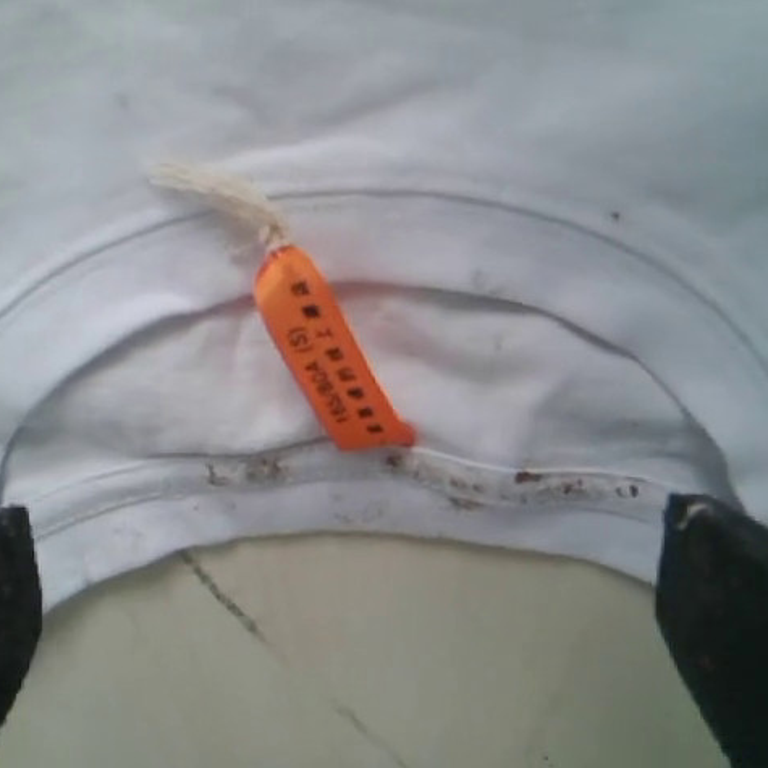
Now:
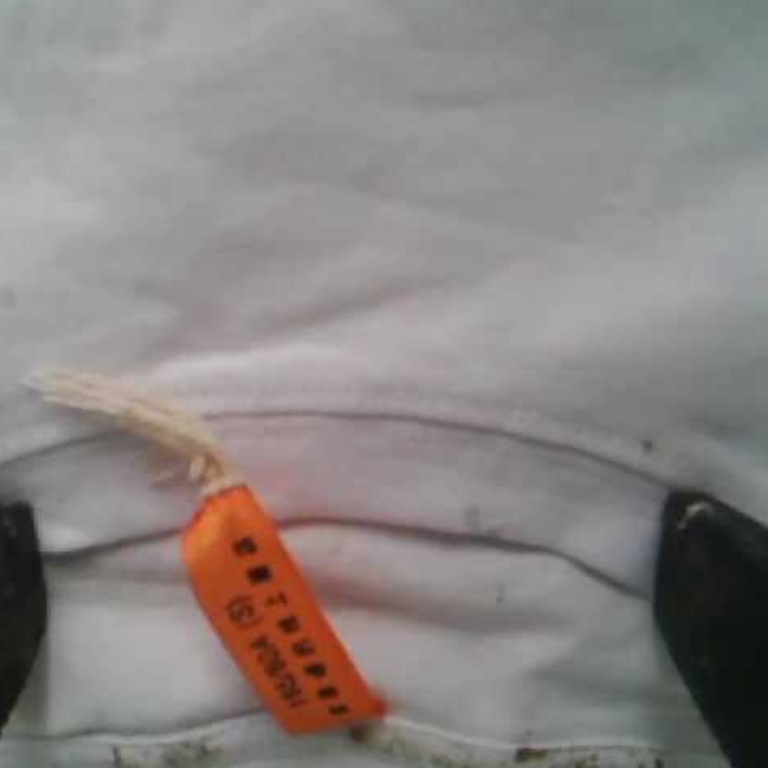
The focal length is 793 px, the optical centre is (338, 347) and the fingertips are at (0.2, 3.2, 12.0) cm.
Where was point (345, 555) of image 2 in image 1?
[381, 312]
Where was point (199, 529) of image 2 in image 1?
[266, 275]
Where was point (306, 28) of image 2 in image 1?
out of view
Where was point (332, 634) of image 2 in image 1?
[367, 365]
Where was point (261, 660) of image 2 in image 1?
[314, 380]
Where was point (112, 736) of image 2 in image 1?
[207, 457]
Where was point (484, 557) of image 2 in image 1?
[490, 317]
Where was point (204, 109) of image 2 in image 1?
out of view
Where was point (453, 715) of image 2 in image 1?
[467, 446]
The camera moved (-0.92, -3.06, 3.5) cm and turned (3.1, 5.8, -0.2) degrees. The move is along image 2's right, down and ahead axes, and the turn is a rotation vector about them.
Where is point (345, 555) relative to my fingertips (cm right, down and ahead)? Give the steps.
In image 1: (381, 312)
Lens distortion: small
Corrected for the turn = (381, 312) rotated by (-3.1, -5.8, 0.2) degrees = (301, 355)
Shift in y = 355 − 555 = -200 px
Pixels from centre = 355 − 347 = 8 px
Depth = (focal length × move down − pixels from centre × move ahead) / shift = (793 × (-3.06) − 8 × 3.5) / (-200) = (-2426.58 − 28) / (-200) = -2454.58 / (-200) = 12.3 cm
Right of the camera = (x − centre x) × depth / focal length = (345 − 338) × 12.3 / 793 = 0.1 cm
Down from the camera = (y − centre y) × depth / focal length = (555 − 347) × 12.3 / 793 = 3.2 cm
Offset = (right, down, depth) − fingertips = (0.1, 3.2, 12.3) − (0.2, 3.2, 12.0) = (-0.1, 0.0, 0.3) cm
Between the fingers? yes
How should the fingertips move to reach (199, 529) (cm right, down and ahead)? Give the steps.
In image 1: (266, 275)
Lens distortion: small
Corrected for the turn = (266, 275) rotated by (-3.1, -5.8, 0.2) degrees = (185, 317)
Shift in y = 317 − 529 = -212 px
Pixels from centre = 317 − 347 = -30 px
Depth = (focal length × move down − pixels from centre × move ahead) / shift = (793 × (-3.06) − (-30) × 3.5) / (-212) = (-2426.58 − (-105)) / (-212) = -2321.58 / (-212) = 11.0 cm
Right of the camera = (x − centre x) × depth / focal length = (199 − 338) × 11.0 / 793 = -1.9 cm
Down from the camera = (y − centre y) × depth / focal length = (529 − 347) × 11.0 / 793 = 2.5 cm
Offset = (right, down, depth) − fingertips = (-1.9, 2.5, 11.0) − (0.2, 3.2, 12.0) = (-2.1, -0.7, -1.0) cm
Between the fingers? maybe
